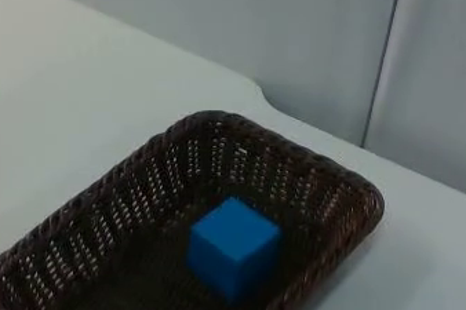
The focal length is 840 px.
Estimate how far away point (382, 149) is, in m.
0.843
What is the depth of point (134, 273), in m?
0.683
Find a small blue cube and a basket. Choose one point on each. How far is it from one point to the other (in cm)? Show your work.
Small blue cube: at (235, 243), depth: about 63.4 cm
Basket: at (97, 295), depth: about 66.5 cm
Offset in the image plane: about 11.5 cm
Depth offset = 66.5 - 63.4 = 3.1 cm
Total distance = sqrt(offset in the image plane^2 + depth offset^2) = sqrt(11.5^2 + 3.1^2) = 11.9 cm
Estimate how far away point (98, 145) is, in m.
0.819
